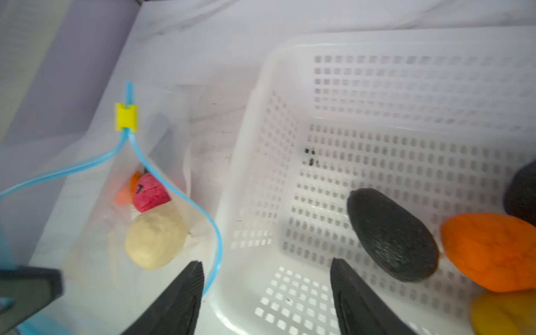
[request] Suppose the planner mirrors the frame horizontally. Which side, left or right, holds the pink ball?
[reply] Right.
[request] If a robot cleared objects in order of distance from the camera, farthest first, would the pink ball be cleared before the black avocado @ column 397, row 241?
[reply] Yes.
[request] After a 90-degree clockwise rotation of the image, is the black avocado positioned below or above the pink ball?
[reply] Below.
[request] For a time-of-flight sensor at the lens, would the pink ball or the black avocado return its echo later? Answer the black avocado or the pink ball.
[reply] The pink ball.
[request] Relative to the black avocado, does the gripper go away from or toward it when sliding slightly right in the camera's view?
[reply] Toward.
